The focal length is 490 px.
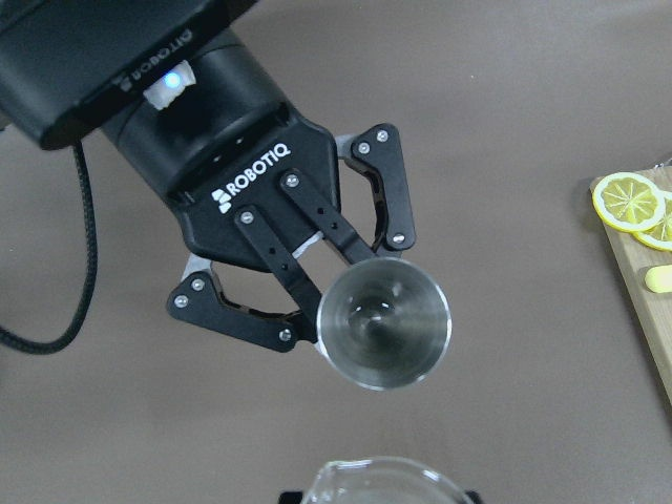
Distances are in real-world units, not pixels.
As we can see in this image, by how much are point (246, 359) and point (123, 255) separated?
15.6 centimetres

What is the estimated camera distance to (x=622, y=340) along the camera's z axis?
0.41 m

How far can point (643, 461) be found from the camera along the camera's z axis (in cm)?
37.6

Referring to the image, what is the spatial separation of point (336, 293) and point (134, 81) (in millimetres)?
98

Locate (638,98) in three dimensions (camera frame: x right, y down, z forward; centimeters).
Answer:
(30.8, -15.6, 49.4)

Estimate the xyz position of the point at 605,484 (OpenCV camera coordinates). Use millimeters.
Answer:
(206, 180, 371)

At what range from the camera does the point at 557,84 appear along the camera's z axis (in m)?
0.51

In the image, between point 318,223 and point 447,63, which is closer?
point 318,223

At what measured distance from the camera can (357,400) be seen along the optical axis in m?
0.40

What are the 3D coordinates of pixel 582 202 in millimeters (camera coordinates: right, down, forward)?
(230, -45, 456)

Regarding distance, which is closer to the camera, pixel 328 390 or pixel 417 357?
pixel 417 357

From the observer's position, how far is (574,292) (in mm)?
426

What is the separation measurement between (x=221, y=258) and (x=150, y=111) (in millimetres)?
64

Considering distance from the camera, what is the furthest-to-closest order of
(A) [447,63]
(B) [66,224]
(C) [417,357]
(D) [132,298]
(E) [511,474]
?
(A) [447,63]
(B) [66,224]
(D) [132,298]
(E) [511,474]
(C) [417,357]

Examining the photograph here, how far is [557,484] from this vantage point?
0.37m

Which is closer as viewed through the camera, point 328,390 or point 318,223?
point 318,223

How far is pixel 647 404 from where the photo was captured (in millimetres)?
390

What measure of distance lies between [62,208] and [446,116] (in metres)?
0.39

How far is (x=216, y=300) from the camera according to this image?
213 millimetres

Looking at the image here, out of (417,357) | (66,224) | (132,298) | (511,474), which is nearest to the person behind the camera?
(417,357)

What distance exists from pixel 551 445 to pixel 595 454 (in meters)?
0.03

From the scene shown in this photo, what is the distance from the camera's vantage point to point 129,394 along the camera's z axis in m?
0.41

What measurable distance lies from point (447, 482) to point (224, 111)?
321 millimetres
